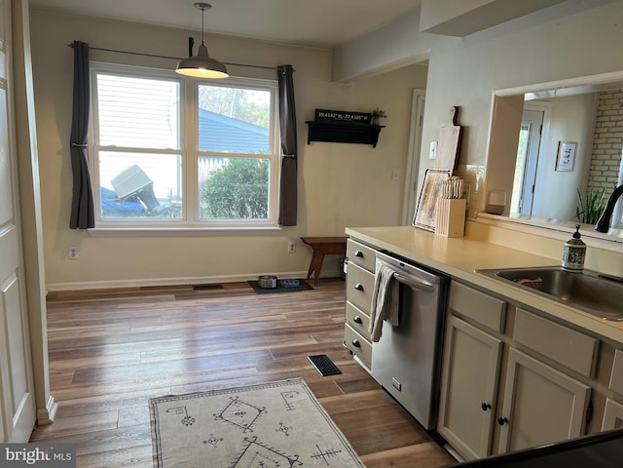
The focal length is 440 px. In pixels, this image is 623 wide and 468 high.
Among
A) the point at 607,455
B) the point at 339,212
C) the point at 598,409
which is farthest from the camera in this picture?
the point at 339,212

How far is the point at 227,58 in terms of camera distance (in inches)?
168

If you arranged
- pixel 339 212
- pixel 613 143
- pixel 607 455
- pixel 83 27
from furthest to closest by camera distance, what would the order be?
1. pixel 339 212
2. pixel 83 27
3. pixel 613 143
4. pixel 607 455

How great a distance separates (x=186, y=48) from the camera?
4133mm

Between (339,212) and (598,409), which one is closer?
(598,409)

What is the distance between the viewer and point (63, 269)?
13.6 feet

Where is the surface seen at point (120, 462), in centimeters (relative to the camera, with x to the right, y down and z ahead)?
(-82, 97, 189)

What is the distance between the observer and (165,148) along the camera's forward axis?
4262mm

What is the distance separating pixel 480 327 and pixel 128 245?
3473mm

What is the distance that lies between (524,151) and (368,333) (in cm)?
158

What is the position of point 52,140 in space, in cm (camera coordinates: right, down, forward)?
(-229, -82, 390)

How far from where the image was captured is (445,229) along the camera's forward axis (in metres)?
2.69

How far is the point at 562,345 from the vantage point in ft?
4.76

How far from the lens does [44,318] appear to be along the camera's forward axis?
84.4 inches

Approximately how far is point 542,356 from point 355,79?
3543mm

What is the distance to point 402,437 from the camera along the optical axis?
2162mm

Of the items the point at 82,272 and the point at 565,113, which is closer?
the point at 565,113

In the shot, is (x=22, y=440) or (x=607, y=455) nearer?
(x=607, y=455)

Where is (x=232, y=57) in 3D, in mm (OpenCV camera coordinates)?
(-768, -1711, 4289)

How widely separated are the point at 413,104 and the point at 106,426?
14.1ft

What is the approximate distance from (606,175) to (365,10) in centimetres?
204

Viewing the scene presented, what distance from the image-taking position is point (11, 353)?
179 cm

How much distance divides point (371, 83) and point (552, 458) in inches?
184
